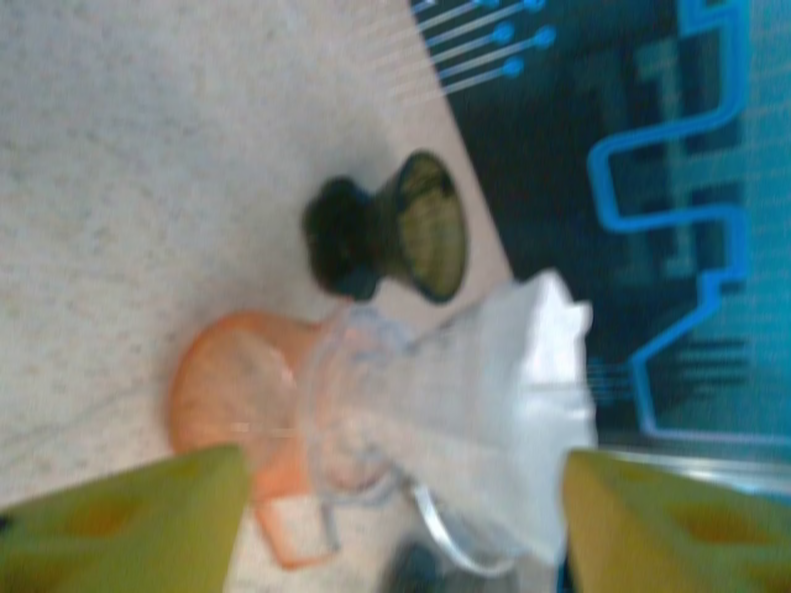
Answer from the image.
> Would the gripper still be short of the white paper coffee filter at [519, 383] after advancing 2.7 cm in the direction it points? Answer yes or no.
yes
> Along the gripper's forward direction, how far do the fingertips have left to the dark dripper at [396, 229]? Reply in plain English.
It's 21.9 cm.
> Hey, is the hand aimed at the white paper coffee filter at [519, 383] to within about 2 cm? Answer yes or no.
no
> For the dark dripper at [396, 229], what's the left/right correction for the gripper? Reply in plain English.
Something like 0.5 cm to the left.
